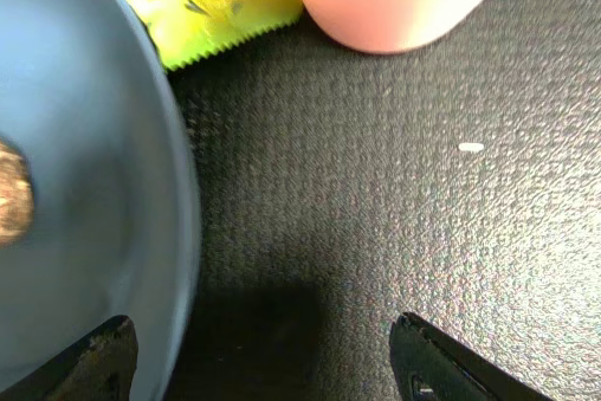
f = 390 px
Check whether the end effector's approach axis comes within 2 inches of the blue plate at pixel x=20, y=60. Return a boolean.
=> false
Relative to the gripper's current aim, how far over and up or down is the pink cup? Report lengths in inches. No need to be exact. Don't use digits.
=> right one inch / up three inches
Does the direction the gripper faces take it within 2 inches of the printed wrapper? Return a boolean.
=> false
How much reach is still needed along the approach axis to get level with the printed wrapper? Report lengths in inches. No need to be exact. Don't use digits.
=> two inches
